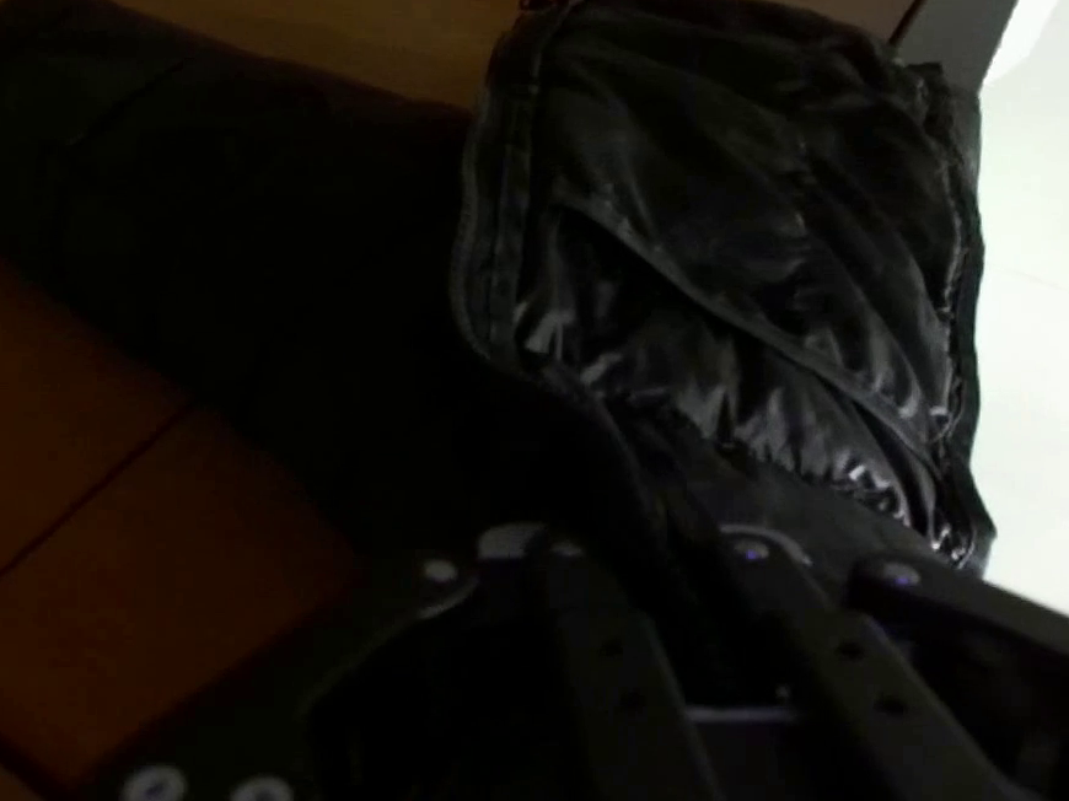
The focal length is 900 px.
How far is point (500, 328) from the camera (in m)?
0.17
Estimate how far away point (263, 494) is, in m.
0.24
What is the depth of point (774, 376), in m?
0.19
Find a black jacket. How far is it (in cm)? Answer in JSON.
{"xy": [590, 312], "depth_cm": 18.7}
